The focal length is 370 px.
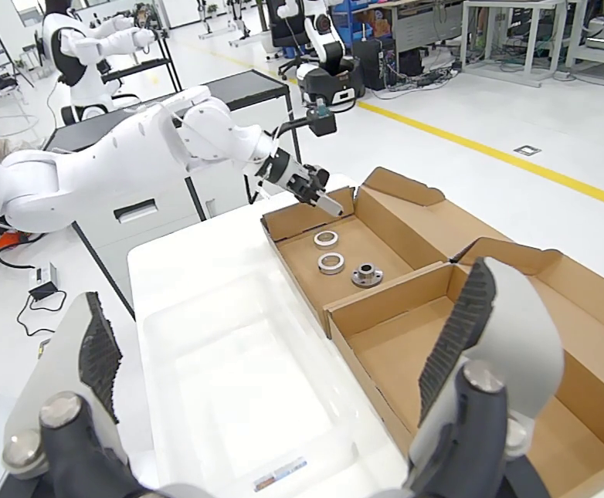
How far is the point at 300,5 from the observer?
371.2cm

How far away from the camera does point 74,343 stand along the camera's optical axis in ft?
0.296

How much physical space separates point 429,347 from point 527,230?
1.681 metres

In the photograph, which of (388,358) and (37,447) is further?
(388,358)

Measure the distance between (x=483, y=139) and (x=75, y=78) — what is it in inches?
102.99

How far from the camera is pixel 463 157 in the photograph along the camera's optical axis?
102.07 inches

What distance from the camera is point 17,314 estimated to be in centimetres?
188.5

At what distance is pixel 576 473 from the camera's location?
371 millimetres

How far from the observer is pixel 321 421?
47.0 centimetres

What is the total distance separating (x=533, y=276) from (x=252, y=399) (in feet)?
1.793

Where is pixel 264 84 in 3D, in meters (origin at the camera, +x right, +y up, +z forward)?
(-0.126, 0.506, 1.162)

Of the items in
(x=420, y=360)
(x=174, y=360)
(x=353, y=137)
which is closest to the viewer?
(x=420, y=360)

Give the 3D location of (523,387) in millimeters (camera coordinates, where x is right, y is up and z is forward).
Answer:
(47, -30, 77)

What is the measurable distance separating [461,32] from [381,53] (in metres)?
0.991

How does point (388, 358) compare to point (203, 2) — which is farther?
point (203, 2)

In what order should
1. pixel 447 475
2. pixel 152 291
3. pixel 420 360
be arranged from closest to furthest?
pixel 447 475 < pixel 420 360 < pixel 152 291

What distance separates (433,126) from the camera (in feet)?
10.083

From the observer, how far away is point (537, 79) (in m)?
3.474

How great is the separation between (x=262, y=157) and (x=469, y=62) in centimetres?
454.1

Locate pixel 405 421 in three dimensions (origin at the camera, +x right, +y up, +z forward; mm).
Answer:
(125, -216, 450)

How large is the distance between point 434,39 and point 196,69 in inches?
106.41

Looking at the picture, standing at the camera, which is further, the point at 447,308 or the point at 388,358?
the point at 447,308

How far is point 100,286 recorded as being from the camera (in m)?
1.930
